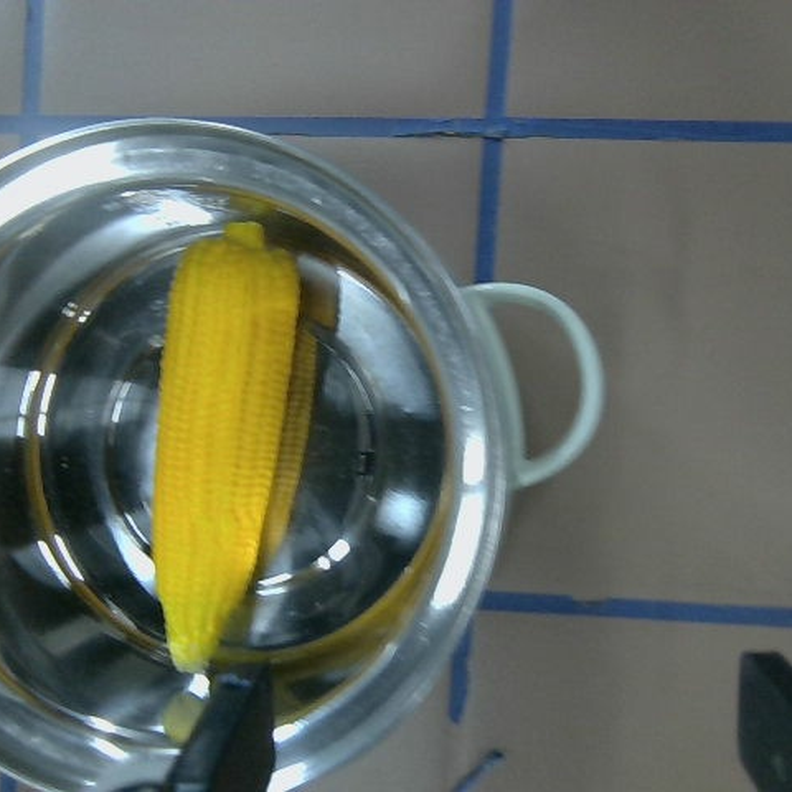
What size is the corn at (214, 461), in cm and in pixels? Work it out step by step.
Actual span ≈ 18.6 cm
Opposite edges: (190, 671), (243, 224)
Apparent span = √((243 - 190)² + (671 - 224)²) = 450 px
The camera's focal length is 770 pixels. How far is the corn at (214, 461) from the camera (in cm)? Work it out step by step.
Depth = focal length · actual span / apparent span = 770 · 18.6 / 450 = 31.8 cm
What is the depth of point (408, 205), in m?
0.384
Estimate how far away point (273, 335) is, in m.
0.306
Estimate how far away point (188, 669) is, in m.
0.321
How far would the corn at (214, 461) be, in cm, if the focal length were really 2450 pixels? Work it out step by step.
Depth = focal length · actual span / apparent span = 2450 · 18.6 / 450 = 101.3 cm
